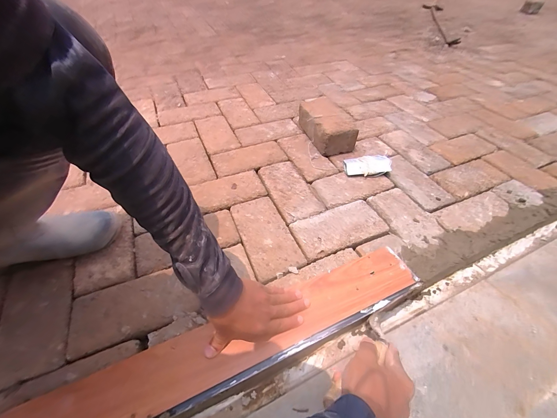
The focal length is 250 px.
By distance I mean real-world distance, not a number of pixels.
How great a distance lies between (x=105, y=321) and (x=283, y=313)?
0.978 ft

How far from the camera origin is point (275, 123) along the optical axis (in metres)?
0.854

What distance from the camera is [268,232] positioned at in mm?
545

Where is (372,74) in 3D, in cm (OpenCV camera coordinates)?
(43.7, -62.5, 114.3)

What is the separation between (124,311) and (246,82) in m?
0.985

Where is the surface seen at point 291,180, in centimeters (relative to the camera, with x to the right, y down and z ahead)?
(3.6, -7.6, 65.6)

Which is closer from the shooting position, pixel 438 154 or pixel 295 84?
pixel 438 154

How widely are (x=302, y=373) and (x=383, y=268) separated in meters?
0.235

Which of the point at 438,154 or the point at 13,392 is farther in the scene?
the point at 438,154

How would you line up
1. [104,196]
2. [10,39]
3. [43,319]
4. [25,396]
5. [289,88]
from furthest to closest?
[289,88] → [104,196] → [43,319] → [25,396] → [10,39]

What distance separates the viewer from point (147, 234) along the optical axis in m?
0.536

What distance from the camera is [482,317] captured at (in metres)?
0.425

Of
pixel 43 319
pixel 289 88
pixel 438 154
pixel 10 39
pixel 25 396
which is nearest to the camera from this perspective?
pixel 10 39

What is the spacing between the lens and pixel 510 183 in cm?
65.7

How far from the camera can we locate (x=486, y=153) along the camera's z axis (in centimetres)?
74.3

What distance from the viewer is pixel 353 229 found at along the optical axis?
550 mm

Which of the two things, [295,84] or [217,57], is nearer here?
[295,84]

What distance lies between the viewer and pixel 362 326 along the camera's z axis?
1.452ft

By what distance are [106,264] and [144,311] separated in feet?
0.444

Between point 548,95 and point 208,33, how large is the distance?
1.748 meters

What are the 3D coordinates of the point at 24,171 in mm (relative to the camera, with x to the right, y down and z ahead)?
(-331, -49, 320)

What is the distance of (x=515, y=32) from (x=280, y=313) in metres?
2.242

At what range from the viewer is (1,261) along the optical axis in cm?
42.5
